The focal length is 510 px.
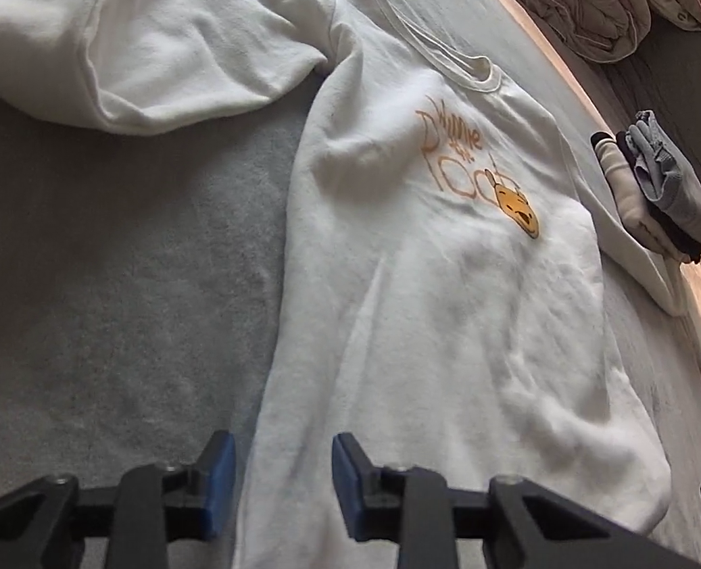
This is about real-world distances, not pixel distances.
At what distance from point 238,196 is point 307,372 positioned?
3.07 inches

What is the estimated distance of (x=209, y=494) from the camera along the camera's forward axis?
0.095 m

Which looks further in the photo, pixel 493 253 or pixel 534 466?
pixel 493 253

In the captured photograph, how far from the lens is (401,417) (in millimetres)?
202

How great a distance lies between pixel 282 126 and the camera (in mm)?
245

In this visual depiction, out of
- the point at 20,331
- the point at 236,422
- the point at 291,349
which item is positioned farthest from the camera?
the point at 291,349

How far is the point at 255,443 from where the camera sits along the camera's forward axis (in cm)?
16.0

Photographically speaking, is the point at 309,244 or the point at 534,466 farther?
the point at 534,466

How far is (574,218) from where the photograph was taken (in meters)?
0.410

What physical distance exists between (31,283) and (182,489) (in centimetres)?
8.7

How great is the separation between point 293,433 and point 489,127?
346 millimetres

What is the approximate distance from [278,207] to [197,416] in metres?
0.101

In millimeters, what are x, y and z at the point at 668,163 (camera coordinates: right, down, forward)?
(423, -164, 559)

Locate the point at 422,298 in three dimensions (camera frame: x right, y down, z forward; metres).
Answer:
(0.035, 0.006, 0.245)

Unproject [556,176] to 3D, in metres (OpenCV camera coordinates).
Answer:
(0.196, -0.103, 0.444)

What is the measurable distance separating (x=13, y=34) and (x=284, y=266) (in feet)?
0.448

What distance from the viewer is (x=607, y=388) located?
35.3cm

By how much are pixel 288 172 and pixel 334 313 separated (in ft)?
0.243

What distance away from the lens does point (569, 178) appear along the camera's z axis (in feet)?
1.477

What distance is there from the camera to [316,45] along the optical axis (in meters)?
0.293

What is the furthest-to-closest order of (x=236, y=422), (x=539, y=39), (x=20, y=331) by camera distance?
(x=539, y=39), (x=236, y=422), (x=20, y=331)

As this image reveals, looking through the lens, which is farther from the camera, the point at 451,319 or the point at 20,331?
the point at 451,319

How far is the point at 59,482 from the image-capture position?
0.266ft
